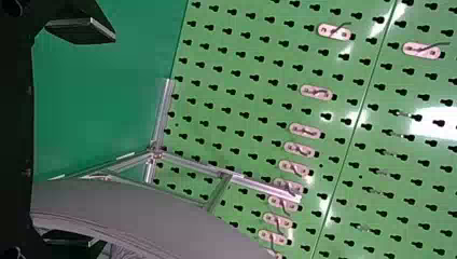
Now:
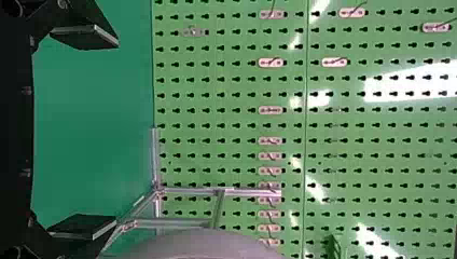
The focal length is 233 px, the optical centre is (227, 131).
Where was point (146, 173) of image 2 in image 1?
[145, 128]
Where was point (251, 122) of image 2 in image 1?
[288, 102]
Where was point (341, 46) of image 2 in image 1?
[438, 32]
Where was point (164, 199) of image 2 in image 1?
[159, 165]
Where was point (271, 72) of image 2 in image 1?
[331, 45]
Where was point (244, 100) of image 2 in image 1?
[286, 72]
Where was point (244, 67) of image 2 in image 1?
[298, 30]
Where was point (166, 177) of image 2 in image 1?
[168, 140]
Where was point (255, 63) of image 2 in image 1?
[315, 28]
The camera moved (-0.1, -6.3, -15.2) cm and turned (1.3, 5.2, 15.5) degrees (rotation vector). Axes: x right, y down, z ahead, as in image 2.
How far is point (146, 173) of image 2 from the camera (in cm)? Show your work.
In image 1: (145, 128)
Lens distortion: small
With the camera's turn undone = (145, 128) rotated by (-1.3, -5.2, -15.5) degrees = (124, 159)
Parallax in x = 124 - 146 = -22 px
Pixels from centre = 124 - 227 = -103 px
Depth = (focal length · move right - pixels from centre · move ahead) / parallax = (233 · (-0.1) - (-103) · (-15.2)) / (-22) = (-23.3 - 1565.6) / (-22) = -1588.9 / (-22) = 72.2 cm
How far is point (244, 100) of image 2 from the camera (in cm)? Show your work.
In image 1: (286, 72)
Lens distortion: small
With the camera's turn undone = (286, 72) rotated by (-1.3, -5.2, -15.5) degrees = (247, 68)
Parallax in y = 68 - 100 = -32 px
Pixels from centre = 68 - 131 = -63 px
Depth = (focal length · move down - pixels from centre · move ahead) / parallax = (233 · (-6.3) - (-63) · (-15.2)) / (-32) = (-1467.9 - 957.6) / (-32) = -2425.5 / (-32) = 75.8 cm
